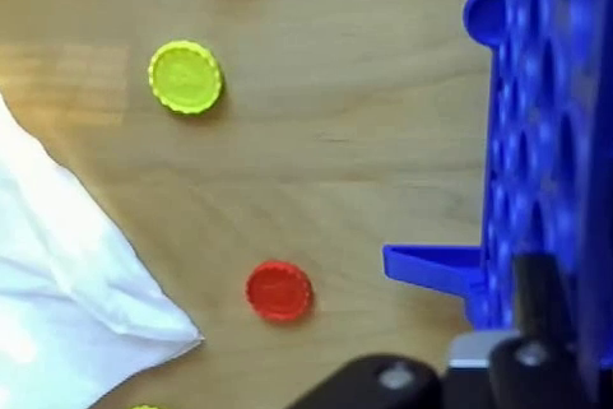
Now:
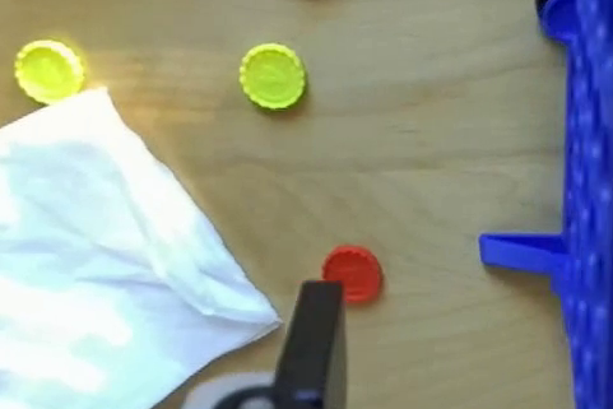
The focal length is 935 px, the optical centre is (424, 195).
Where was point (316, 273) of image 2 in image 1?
[240, 289]
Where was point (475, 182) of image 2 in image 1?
[415, 198]
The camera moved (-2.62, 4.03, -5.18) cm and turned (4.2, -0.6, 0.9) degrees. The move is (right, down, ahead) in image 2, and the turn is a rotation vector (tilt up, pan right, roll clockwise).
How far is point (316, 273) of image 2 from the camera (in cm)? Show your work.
Same point in image 1: (240, 289)
Lens distortion: small
With the camera's turn undone = (240, 289) rotated by (-4.2, 0.6, -0.9) degrees = (250, 361)
Parallax in y = 361 - 273 = 88 px
Pixels from centre = 361 - 195 = 166 px
Depth = (focal length * move down - pixels from centre * move ahead) / parallax = (935 * 4.03 - 166 * (-5.18)) / 88 = (3768.05 - (-859.88)) / 88 = 4627.93 / 88 = 52.6 cm
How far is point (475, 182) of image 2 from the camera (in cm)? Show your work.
Same point in image 1: (415, 198)
Lens distortion: small
With the camera's turn undone = (415, 198) rotated by (-4.2, 0.6, -0.9) degrees = (425, 267)
Parallax in y = 267 - 182 = 85 px
Pixels from centre = 267 - 195 = 72 px
Depth = (focal length * move down - pixels from centre * move ahead) / parallax = (935 * 4.03 - 72 * (-5.18)) / 85 = (3768.05 - (-372.96)) / 85 = 4141.01 / 85 = 48.7 cm
